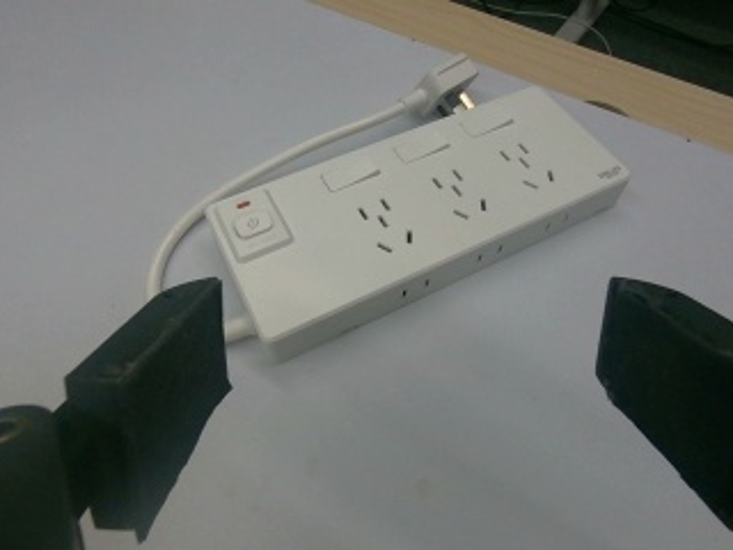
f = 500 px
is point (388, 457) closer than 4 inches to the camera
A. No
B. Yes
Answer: A.
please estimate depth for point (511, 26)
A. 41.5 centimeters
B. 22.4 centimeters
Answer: A.
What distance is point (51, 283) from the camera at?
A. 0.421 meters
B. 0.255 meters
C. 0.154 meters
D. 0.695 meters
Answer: B.
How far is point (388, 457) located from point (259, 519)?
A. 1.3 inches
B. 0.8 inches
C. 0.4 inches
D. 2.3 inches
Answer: D.
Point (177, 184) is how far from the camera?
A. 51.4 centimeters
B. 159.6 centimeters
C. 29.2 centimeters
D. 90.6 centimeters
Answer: C.
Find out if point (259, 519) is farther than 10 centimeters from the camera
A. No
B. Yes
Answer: B.
